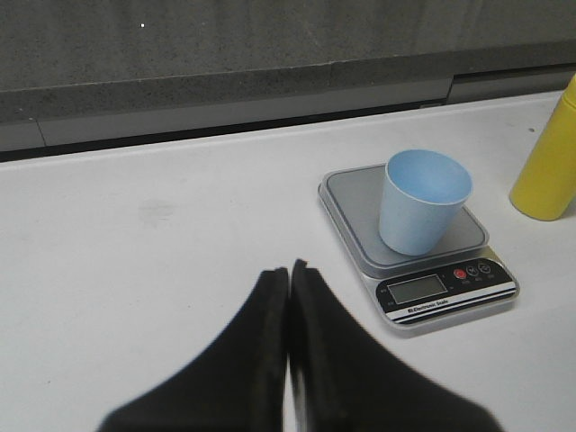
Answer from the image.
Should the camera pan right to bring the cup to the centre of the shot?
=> yes
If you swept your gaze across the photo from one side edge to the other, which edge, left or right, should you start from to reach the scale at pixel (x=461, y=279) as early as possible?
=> right
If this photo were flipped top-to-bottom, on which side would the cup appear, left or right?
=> right
